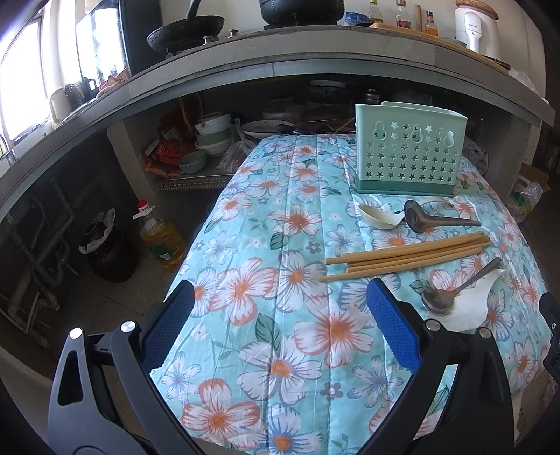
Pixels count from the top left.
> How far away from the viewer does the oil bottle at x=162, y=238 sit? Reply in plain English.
Relative to the camera, the oil bottle at x=162, y=238 sits at a depth of 76.0 cm.
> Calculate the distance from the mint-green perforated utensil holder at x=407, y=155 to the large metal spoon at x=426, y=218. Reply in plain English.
Taking depth into account, the mint-green perforated utensil holder at x=407, y=155 and the large metal spoon at x=426, y=218 are 9.8 cm apart.
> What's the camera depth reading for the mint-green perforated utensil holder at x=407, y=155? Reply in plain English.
Looking through the camera, the mint-green perforated utensil holder at x=407, y=155 is about 27.2 cm away.
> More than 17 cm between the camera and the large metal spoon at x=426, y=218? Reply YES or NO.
YES
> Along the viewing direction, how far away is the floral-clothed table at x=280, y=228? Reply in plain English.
The estimated depth of the floral-clothed table at x=280, y=228 from the camera is 27.6 cm.
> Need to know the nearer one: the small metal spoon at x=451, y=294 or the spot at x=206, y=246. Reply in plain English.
The small metal spoon at x=451, y=294 and the spot at x=206, y=246 differ in depth, and the closer of them is the small metal spoon at x=451, y=294.
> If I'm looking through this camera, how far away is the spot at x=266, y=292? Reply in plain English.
Along the camera's viewing axis, the spot at x=266, y=292 is 20.4 cm out.
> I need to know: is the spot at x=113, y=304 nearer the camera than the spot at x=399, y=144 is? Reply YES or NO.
NO
